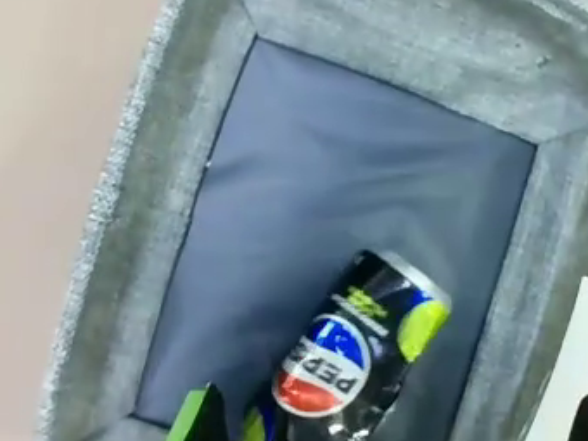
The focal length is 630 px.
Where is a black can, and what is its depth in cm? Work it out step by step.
Pixel: (338, 383)
Endpoints: (300, 340), (391, 403)
Size in pixels = √((391 - 300)² + (403 - 340)²) = 111 px
Real size ≈ 5.1 cm
Depth = focal length · real size / size in pixels = 630 · 5.1 / 111 = 28.9 cm
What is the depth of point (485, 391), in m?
0.324
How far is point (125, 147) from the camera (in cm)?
20.4
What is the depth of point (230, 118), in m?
0.313
